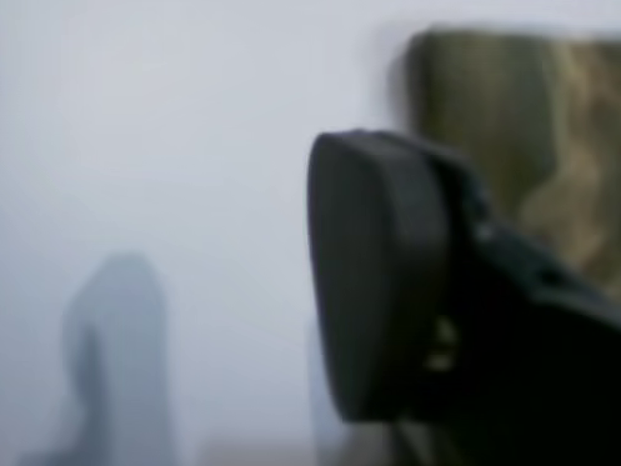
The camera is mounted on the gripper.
In this picture, how far from the camera is pixel 89,125? ~203 millimeters
What's the depth of pixel 111,180 in this frame? ~201 millimeters
What's the range from the camera to pixel 128,352? ~194 millimeters
What's the depth of pixel 270,384 in this frame? ~198 millimeters
